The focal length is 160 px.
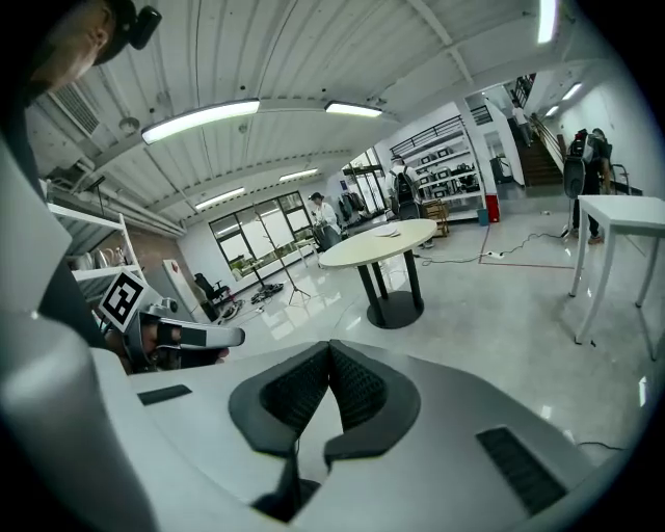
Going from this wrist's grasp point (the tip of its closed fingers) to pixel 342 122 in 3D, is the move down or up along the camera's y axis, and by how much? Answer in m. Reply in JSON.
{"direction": "up", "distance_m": 3.066}

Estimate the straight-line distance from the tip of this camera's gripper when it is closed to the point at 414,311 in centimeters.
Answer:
152.2

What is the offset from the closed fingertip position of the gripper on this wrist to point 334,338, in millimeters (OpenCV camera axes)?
(59, 679, 1362)

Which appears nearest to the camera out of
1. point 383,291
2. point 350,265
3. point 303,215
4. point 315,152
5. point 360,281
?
point 350,265

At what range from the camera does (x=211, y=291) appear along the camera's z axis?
3.96 metres

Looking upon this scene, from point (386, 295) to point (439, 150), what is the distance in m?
3.25

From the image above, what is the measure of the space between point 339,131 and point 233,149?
238.0 cm

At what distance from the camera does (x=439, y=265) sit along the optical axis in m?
1.84

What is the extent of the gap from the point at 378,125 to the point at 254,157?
314.0 centimetres

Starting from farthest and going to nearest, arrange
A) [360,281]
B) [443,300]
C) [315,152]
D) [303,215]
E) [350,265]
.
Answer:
[303,215] → [315,152] → [360,281] → [443,300] → [350,265]

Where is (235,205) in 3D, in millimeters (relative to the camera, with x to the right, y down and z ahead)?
(-3158, -1993, 4707)

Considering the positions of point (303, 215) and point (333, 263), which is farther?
point (303, 215)

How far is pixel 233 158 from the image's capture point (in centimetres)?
248.4

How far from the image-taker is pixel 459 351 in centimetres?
79.9

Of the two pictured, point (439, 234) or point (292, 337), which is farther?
point (439, 234)

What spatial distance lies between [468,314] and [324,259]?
1.29m

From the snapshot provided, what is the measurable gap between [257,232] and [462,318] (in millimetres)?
5873

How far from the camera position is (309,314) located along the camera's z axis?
2.09 meters

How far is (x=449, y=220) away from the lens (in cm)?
315.0

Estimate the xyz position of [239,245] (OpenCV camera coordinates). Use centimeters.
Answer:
(-309.4, -63.6, 503.3)

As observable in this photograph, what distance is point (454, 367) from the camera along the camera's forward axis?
0.73 metres

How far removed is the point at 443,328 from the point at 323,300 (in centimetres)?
160.2

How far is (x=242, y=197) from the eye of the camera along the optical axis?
480.7 centimetres

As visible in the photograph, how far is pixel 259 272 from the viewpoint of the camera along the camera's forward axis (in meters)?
5.23

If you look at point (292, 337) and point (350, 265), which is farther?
point (292, 337)

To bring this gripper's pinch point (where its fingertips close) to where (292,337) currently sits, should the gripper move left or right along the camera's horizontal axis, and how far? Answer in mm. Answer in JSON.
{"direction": "left", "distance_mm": 420}

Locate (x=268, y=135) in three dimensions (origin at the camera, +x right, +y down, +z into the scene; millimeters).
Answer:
(-1104, -2362, 2320)
